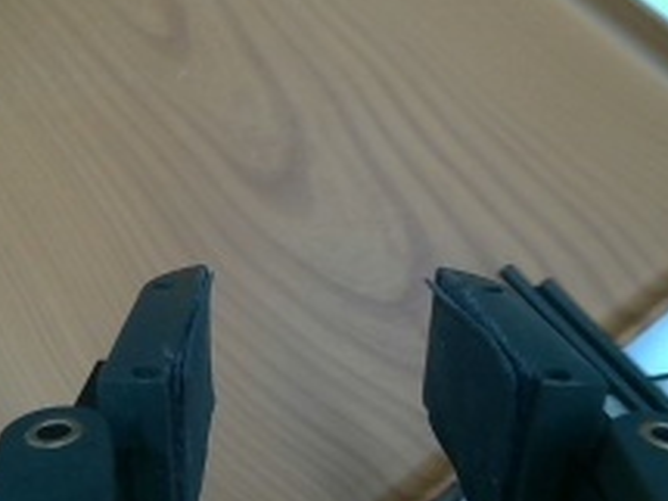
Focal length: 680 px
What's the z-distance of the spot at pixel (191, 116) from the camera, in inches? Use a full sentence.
The depth of the spot at pixel (191, 116) is 8.8 in.
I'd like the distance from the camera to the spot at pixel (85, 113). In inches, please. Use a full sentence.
The spot at pixel (85, 113) has a depth from the camera of 8.6 in.
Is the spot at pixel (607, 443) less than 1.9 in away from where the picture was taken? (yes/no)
No.
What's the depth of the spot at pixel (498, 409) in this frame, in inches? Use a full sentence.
Seen from the camera, the spot at pixel (498, 409) lies at a depth of 3.2 in.
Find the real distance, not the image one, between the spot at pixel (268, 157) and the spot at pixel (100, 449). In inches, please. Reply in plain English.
Straight-line distance, the spot at pixel (268, 157) to the spot at pixel (100, 449): 6.4 in.
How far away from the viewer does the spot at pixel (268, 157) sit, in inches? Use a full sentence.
Seen from the camera, the spot at pixel (268, 157) lies at a depth of 8.6 in.
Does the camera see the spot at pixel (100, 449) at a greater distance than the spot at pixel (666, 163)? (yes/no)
No.
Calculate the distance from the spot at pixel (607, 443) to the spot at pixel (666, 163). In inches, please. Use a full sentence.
A string stretched from the spot at pixel (607, 443) to the spot at pixel (666, 163) would measure 7.4 in.
